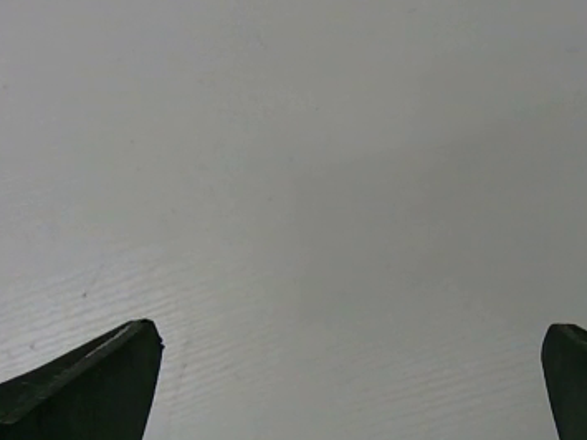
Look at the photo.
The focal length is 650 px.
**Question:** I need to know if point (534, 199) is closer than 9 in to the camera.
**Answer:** Nope.

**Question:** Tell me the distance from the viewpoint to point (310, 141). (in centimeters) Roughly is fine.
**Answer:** Approx. 36 cm.

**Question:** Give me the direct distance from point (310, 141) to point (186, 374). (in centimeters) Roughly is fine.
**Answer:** Approx. 14 cm.

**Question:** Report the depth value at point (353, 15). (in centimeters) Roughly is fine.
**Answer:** Approx. 39 cm.

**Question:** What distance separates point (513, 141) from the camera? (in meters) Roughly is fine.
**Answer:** Approx. 0.35 m.

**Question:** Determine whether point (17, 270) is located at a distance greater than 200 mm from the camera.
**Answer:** Yep.

